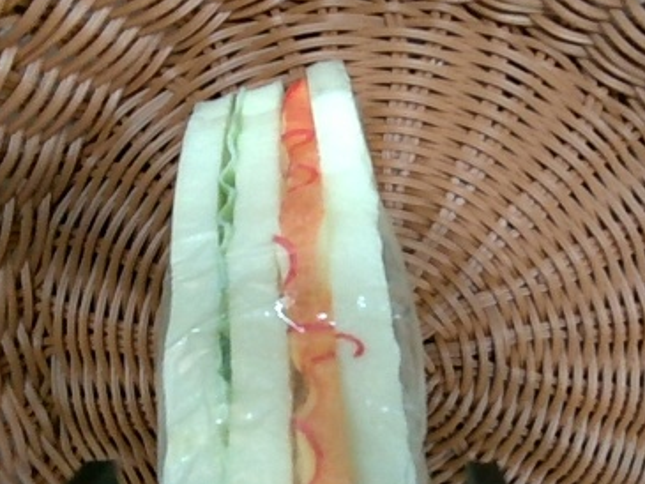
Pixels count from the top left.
Input: Distance of pixel (241, 9) relative to the sandwich seen at (290, 414) in cm? Answer in a sentence.
Output: The distance from the sandwich seen at (290, 414) to pixel (241, 9) is 12.7 centimetres.
Input: Between pixel (455, 479) and pixel (211, 89), what's the distance in cm? Answer in a sentence.
Output: The direct distance between pixel (455, 479) and pixel (211, 89) works out to 14.8 centimetres.
Input: Tell me which of pixel (311, 7) and the sandwich seen at (290, 414) sits nearer to the lens. Answer in a sentence.
Output: Between pixel (311, 7) and the sandwich seen at (290, 414), the one more in the foreground is the sandwich seen at (290, 414).
Input: How far is it from pixel (311, 7) over to pixel (193, 13) in cm? Answer in a sentence.
Output: Between pixel (311, 7) and pixel (193, 13), the distance is 3.5 centimetres.
Input: I'd like the distance from the camera to pixel (241, 9). Give it in cm. Answer in a sentence.
Output: Pixel (241, 9) lies at roughly 20.5 centimetres from the camera.
Input: Is pixel (455, 479) out past 33 centimetres from the camera?
Output: Nope.
Input: For this image, determine the depth of pixel (211, 89). Give it in cm. Answer in a sentence.
Output: The camera's distance to pixel (211, 89) comes out to 21.1 centimetres.
